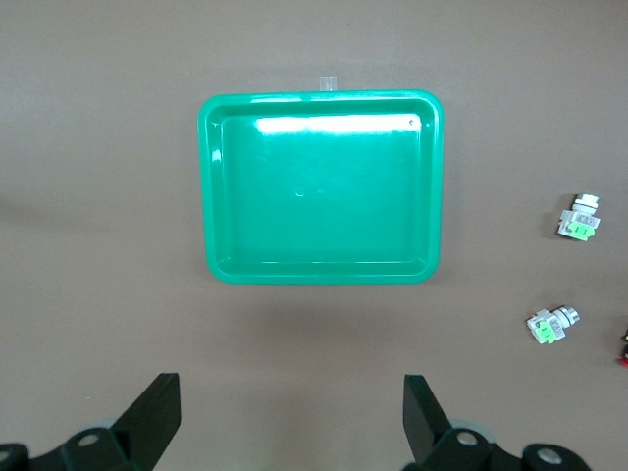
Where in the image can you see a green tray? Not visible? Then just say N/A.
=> (211, 197)
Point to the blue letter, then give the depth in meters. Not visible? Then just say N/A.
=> N/A
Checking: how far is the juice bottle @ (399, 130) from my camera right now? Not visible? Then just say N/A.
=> N/A
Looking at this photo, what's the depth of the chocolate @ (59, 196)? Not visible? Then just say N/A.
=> N/A
